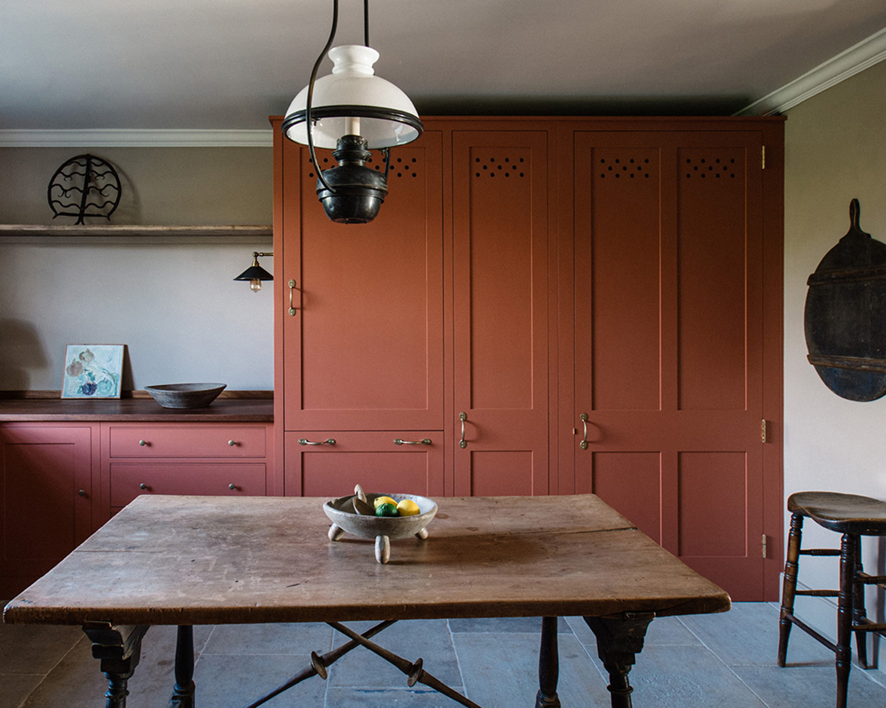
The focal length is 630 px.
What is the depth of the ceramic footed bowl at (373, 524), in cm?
169.2
